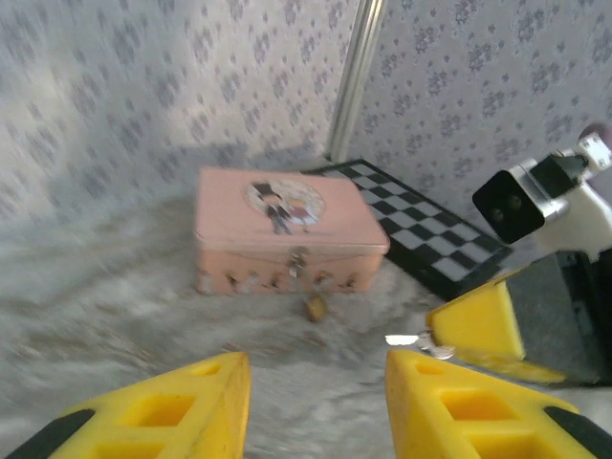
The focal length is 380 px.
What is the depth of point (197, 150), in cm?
66.0
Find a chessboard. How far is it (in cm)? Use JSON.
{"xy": [443, 251], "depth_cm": 58.5}
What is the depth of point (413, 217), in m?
0.653
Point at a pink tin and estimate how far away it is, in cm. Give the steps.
Pixel: (260, 219)
Endpoints: (195, 230), (382, 230)
Size in the image = 382 - 195 = 187 px
True size ≈ 24.3 cm
Depth = focal length * true size / size in the image = 380 * 24.3 / 187 = 49.4 cm
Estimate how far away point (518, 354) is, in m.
0.162
